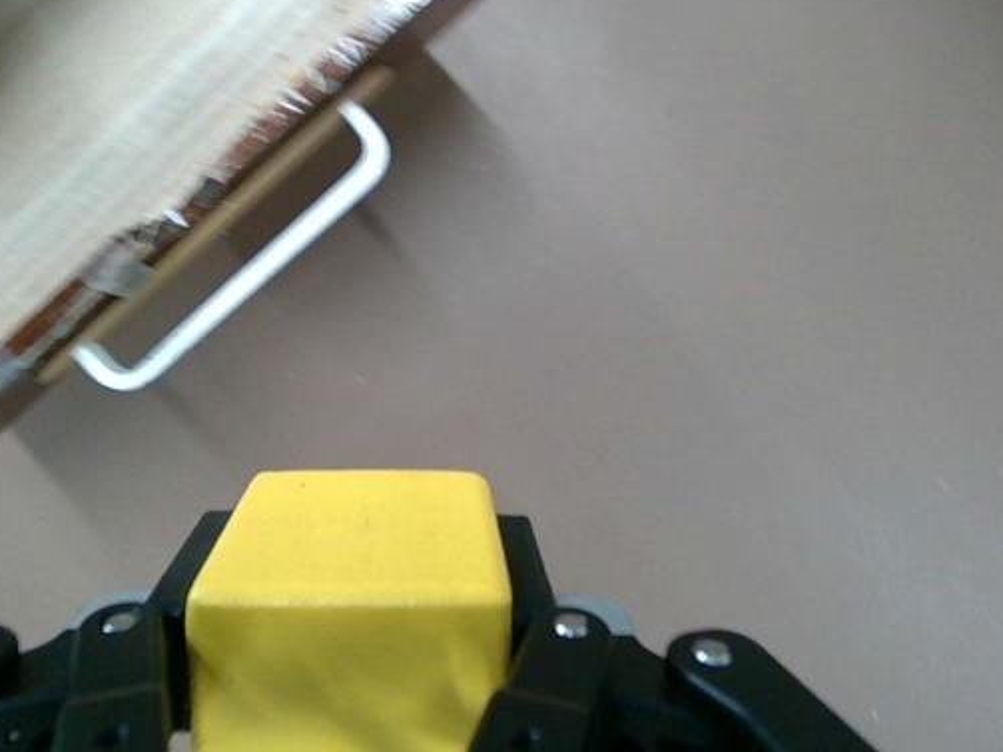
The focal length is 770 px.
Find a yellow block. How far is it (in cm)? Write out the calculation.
Location: (347, 607)
Edge pixels: (188, 611), (509, 611)
Span in the image = 509 - 188 = 321 px
Real span ≈ 5.0 cm
Distance from the camera = focal length * real span / span in the image = 770 * 5.0 / 321 = 12.0 cm
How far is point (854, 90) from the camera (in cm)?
45.8
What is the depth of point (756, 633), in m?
0.46
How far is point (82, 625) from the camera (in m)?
0.11
